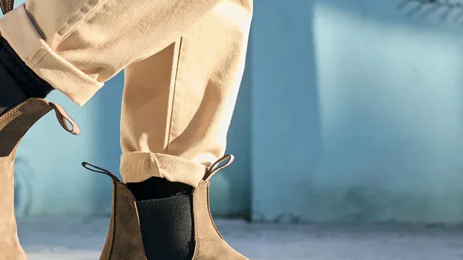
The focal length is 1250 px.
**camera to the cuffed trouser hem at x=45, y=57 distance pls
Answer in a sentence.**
I'd estimate 1.29 m.

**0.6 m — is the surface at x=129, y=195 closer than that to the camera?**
No.

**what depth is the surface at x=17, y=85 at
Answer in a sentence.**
The camera is 1.35 m from the surface at x=17, y=85.

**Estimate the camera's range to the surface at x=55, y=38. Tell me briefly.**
1.29 m, roughly.

